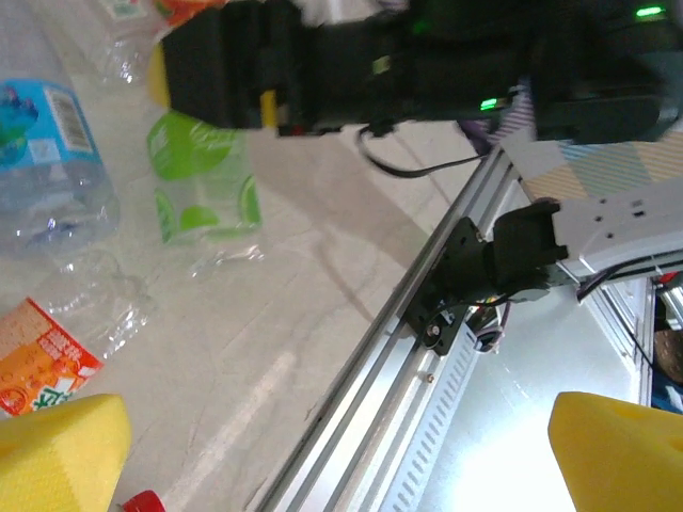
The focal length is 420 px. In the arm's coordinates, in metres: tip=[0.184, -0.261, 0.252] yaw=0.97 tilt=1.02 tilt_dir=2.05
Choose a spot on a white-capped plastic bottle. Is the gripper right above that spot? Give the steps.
White-capped plastic bottle: pixel (58, 200)
Going straight down, the gripper lands at: (114, 426)
Offset right in the image ≈ -0.061 m
Offset up in the image ≈ 0.117 m
Image right, in the arm's axes = (cos(yaw), sin(yaw)) = (cos(0.97), sin(0.97)) = (0.565, 0.825)
Image up, in the arm's axes = (-sin(yaw), cos(yaw)) = (-0.825, 0.565)
Move = offset right × image right + offset up × image up = -0.061 × (0.565, 0.825) + 0.117 × (-0.825, 0.565) = (-0.131, 0.016) m
Goal = tip + move = (0.184, -0.261) + (-0.131, 0.016) = (0.053, -0.245) m
Distance to move = √((-0.131)² + 0.016²) = 0.132 m
Lined up (within 0.02 m)? 0.132 ≥ 0.02, so no
